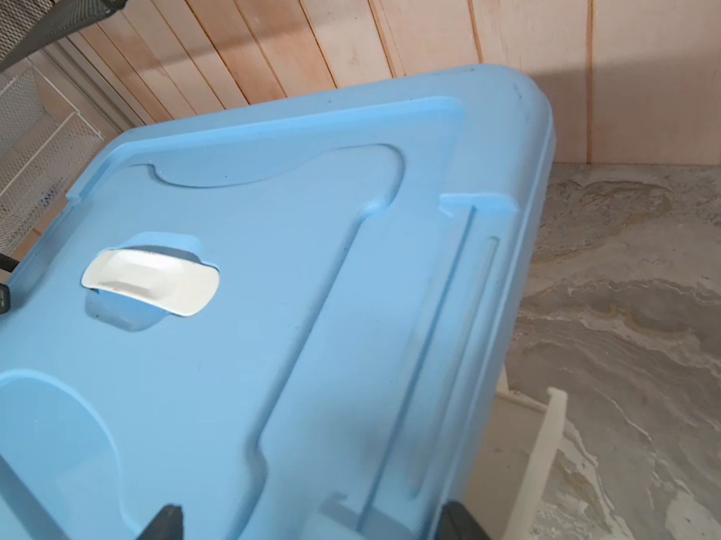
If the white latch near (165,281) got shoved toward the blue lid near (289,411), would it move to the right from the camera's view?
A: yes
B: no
A
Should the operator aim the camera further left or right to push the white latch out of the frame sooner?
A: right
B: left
A
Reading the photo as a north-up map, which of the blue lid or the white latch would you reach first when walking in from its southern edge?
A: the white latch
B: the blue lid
B
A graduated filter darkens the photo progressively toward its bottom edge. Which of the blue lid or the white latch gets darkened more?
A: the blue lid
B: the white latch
A
